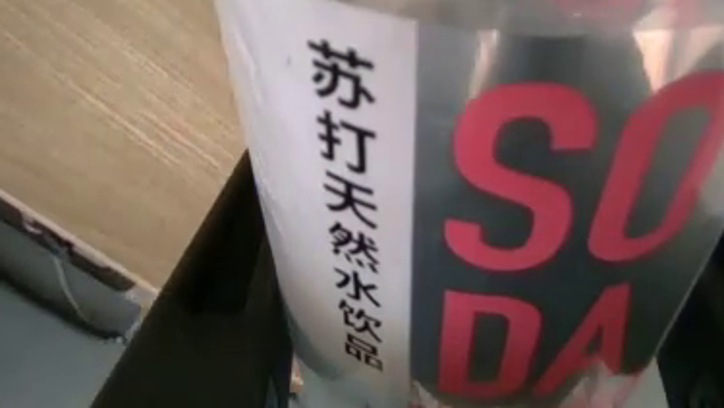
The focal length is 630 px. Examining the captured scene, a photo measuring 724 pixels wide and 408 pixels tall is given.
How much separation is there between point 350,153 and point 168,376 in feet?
0.123

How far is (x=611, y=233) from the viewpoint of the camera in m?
0.060

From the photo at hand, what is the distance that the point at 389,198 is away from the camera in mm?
59

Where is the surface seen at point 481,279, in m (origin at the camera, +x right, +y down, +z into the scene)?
(0.012, 0.008, 0.064)

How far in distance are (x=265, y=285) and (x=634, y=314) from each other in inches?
1.85

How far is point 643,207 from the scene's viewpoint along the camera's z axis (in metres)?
0.058

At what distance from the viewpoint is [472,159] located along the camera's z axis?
0.176ft

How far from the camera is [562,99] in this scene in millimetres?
50

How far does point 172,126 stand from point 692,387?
0.351 meters

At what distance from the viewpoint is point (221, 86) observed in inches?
15.95

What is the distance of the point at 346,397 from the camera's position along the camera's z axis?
0.294 ft

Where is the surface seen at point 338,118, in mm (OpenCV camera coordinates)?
(-2, -7, 55)

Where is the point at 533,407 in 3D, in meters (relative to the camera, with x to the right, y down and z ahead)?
(0.022, 0.026, 0.082)

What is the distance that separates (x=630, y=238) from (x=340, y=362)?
1.59 inches

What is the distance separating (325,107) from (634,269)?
36 millimetres

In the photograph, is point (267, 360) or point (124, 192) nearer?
point (267, 360)

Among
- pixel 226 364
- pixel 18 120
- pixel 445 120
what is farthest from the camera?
pixel 18 120

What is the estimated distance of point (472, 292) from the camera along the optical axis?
0.215ft

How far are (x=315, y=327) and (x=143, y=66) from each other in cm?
33.9

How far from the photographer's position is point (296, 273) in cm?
7.7

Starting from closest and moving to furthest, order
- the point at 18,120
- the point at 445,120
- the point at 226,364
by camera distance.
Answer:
1. the point at 445,120
2. the point at 226,364
3. the point at 18,120

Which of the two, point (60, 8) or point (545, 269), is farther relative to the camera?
point (60, 8)

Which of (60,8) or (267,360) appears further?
(60,8)
